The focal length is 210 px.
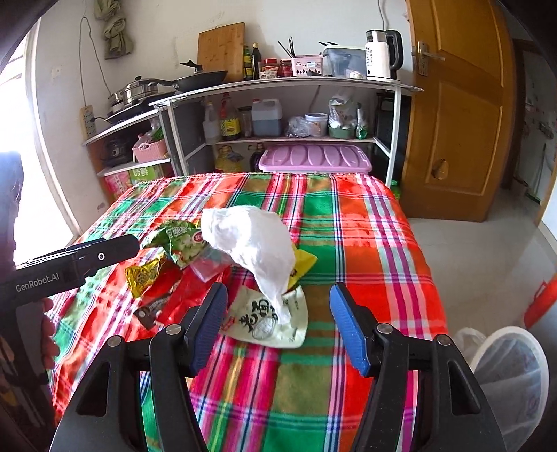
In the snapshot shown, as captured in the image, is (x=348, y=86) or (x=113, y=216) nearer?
(x=113, y=216)

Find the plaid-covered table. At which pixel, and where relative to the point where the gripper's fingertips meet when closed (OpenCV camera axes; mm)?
(368, 236), offset (113, -33, 121)

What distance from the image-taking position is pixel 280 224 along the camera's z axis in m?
0.16

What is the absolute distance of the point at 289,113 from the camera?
111.8 centimetres

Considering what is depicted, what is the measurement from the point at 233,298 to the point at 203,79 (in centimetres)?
99.1

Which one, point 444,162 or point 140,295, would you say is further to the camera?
point 444,162

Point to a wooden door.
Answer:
[459,115]

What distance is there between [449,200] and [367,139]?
619 millimetres

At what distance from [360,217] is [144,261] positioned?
0.30 m

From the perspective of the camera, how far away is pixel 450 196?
93.7 cm

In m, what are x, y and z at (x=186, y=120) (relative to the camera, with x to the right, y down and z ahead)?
(-0.482, -0.606, 0.951)

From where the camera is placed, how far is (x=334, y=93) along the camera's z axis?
3.362ft

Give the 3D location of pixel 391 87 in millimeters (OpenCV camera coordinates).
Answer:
(459, -593, 621)

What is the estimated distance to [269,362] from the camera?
0.15m

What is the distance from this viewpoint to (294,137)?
3.539 ft

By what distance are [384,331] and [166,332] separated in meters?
0.09

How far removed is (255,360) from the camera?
152mm

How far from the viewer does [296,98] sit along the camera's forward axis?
1076 mm

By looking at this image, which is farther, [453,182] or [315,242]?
[453,182]
